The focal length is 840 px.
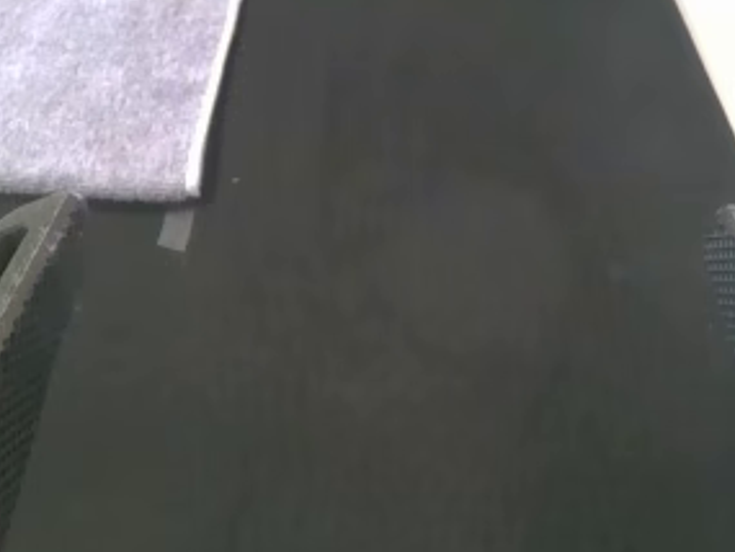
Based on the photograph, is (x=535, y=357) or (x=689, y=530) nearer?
(x=689, y=530)

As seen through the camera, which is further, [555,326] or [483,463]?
[555,326]

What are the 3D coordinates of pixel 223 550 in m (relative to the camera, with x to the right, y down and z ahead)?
(-0.052, 0.098, 0.297)

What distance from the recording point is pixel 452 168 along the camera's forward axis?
428 millimetres

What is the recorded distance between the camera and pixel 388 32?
503mm

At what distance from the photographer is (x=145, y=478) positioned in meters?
0.312

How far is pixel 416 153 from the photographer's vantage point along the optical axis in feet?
1.427

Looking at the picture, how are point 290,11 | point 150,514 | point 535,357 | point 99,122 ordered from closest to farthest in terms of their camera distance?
point 150,514
point 535,357
point 99,122
point 290,11

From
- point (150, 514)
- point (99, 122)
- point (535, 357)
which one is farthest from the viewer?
point (99, 122)

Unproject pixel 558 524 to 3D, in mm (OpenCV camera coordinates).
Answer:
(70, 91, 312)

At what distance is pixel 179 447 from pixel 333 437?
0.197 feet

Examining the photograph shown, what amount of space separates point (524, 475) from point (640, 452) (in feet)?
0.159

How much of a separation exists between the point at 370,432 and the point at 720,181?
0.234 m

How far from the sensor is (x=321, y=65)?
1.570 ft

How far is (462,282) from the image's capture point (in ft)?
1.252

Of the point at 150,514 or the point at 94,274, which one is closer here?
the point at 150,514

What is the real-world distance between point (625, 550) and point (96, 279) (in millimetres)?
243

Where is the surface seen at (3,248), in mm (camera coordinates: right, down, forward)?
(-47, -3, 106)

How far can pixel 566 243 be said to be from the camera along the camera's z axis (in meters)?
0.401

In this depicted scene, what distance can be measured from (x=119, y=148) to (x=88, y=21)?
0.373ft

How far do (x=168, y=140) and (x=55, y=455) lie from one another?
17.7cm

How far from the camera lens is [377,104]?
459 mm

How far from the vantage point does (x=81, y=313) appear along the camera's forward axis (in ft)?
1.174
